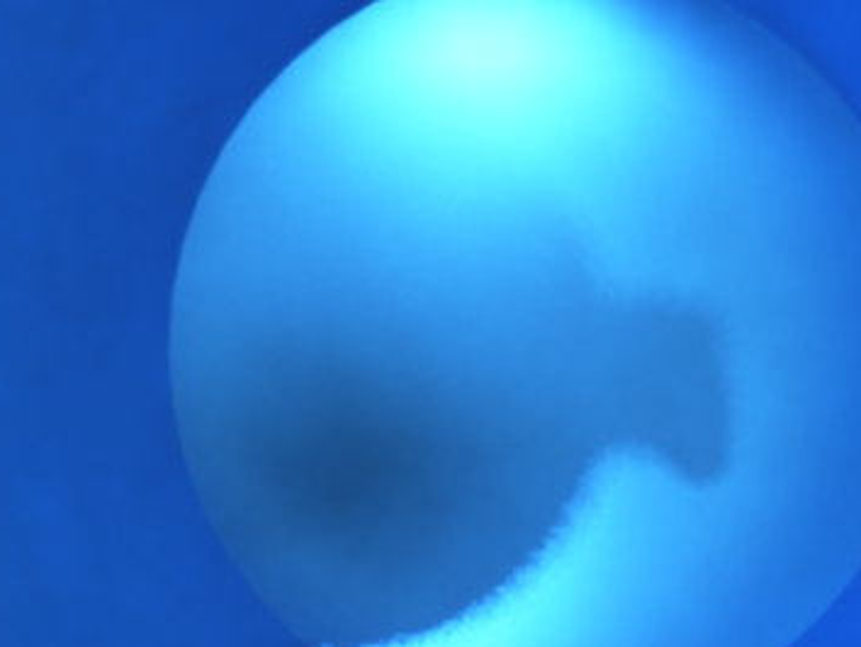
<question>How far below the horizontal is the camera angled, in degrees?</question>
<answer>85 degrees</answer>
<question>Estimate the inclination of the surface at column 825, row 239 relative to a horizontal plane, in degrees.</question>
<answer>0 degrees</answer>
